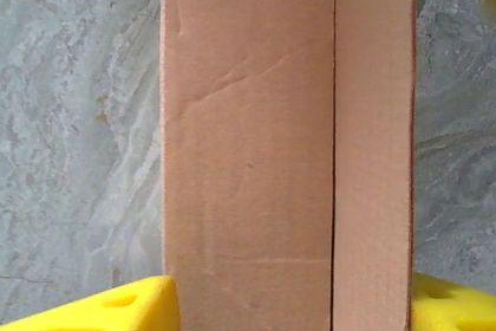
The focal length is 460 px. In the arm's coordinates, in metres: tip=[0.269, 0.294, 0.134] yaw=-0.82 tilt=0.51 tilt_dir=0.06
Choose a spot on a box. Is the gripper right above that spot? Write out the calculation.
Box: at (288, 12)
Going straight down, the gripper lands at: (256, 265)
Gap right in the picture ≈ 0.009 m
Gap up in the picture ≈ 0.060 m
Picture right, in the arm's axes = (cos(yaw), sin(yaw)) = (cos(-0.82), sin(-0.82)) = (0.682, -0.731)
Picture up, in the arm's axes = (-sin(yaw), cos(yaw)) = (0.731, 0.682)
Move = gap right * picture right + gap up * picture up = 0.009 * (0.682, -0.731) + 0.060 * (0.731, 0.682) = (0.050, 0.034) m
Target = tip + move = (0.269, 0.294) + (0.050, 0.034) = (0.319, 0.328) m
Length of the move = sqrt(0.050^2 + 0.034^2) = 0.060 m
Lined up (within 0.02 m)? 0.060 >= 0.02, so no
